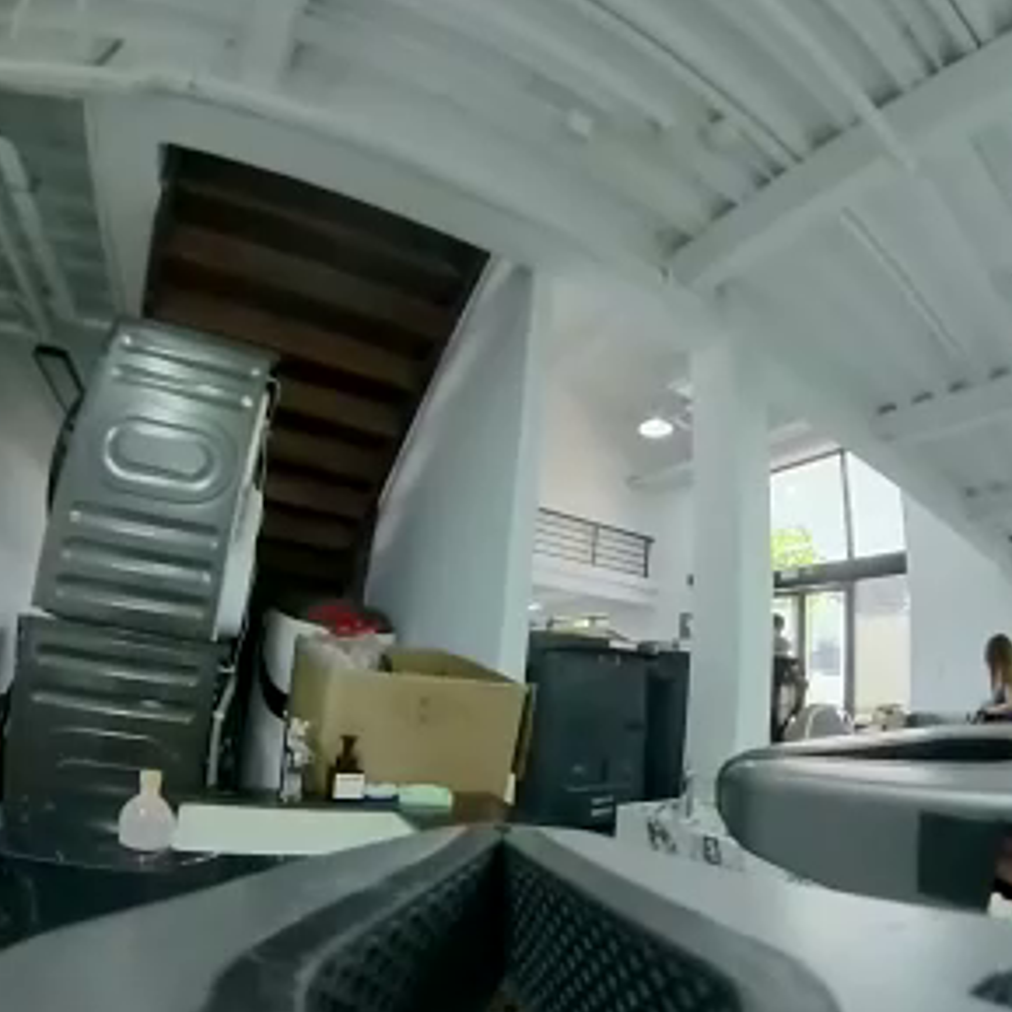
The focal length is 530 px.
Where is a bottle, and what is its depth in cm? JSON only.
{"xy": [141, 828], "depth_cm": 60.2}
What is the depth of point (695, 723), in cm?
190.7
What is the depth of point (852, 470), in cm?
575.8
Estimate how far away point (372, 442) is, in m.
2.578
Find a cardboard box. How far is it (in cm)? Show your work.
Pixel: (428, 716)
Edges: (306, 719), (523, 719)
Apparent span = 523 − 306 = 217 px
Physical span ≈ 53.4 cm
Distance = focal length × physical span / apparent span = 530 × 53.4 / 217 = 130.4 cm
